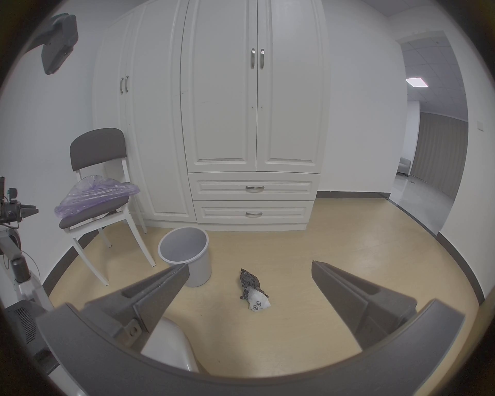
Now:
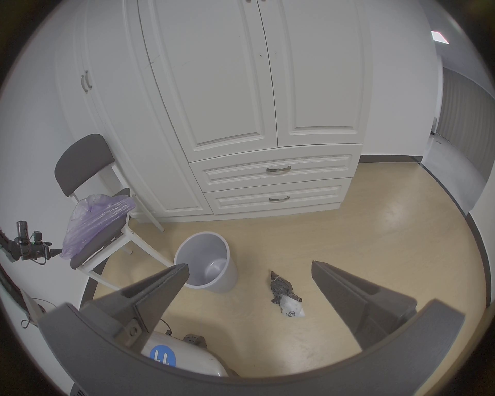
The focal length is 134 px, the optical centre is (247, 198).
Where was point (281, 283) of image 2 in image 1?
[250, 276]
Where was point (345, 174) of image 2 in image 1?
[308, 197]
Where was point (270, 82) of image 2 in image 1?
[255, 126]
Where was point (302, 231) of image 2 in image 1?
[272, 244]
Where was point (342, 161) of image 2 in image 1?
[304, 186]
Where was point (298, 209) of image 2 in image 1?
[270, 227]
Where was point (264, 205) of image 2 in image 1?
[241, 219]
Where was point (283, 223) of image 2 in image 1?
[256, 237]
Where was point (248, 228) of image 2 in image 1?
[225, 238]
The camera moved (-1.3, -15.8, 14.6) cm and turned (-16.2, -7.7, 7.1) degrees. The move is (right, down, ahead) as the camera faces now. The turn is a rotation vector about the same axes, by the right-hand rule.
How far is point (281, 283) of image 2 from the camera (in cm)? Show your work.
Same point in image 1: (250, 276)
Lens distortion: too large to triangulate
Estimated depth ≈ 45.1 cm
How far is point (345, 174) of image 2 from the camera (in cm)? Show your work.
Same point in image 1: (308, 197)
Lens distortion: too large to triangulate
Estimated depth ≈ 57.0 cm
